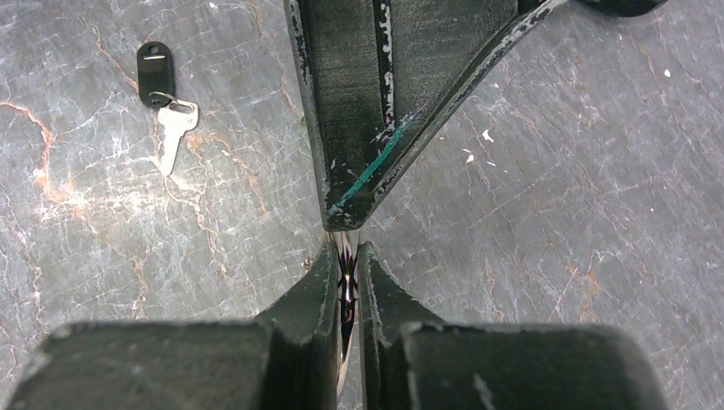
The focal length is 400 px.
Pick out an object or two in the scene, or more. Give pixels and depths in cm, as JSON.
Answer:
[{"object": "black-headed key", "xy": [156, 68], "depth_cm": 26.1}]

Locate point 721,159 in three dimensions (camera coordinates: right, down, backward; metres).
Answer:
(0.322, -0.041, -0.358)

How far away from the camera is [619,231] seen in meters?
0.318

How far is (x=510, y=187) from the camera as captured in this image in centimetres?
30.5

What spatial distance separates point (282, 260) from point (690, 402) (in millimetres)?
321

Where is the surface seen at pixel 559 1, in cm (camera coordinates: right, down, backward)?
(4.9, -5.1, -9.8)

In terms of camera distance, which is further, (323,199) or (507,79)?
(507,79)

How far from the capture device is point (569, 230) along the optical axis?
12.13 inches

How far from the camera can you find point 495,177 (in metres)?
0.304

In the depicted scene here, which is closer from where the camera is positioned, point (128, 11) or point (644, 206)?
point (128, 11)

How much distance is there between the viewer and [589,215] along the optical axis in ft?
1.034

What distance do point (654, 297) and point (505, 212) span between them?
0.138 m

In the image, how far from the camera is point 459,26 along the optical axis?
4.10 inches

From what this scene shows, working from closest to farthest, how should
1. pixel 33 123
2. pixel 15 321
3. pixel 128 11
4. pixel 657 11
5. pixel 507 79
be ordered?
1. pixel 15 321
2. pixel 33 123
3. pixel 128 11
4. pixel 507 79
5. pixel 657 11

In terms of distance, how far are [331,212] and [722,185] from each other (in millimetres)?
399

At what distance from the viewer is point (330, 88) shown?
0.360 feet

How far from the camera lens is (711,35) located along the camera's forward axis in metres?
0.389

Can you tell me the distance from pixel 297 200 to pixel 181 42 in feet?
0.455
